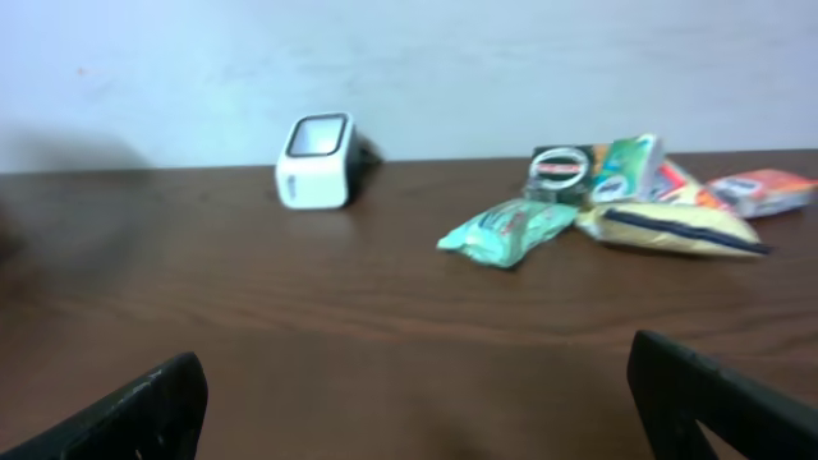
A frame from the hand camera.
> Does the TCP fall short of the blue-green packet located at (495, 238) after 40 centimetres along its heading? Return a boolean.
false
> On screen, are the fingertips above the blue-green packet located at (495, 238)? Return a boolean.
False.
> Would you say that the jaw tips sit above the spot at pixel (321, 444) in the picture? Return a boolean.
True.
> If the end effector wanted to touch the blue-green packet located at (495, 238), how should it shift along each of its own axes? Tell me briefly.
Go 7.9 centimetres right, 9.1 centimetres down and 26.3 centimetres forward.
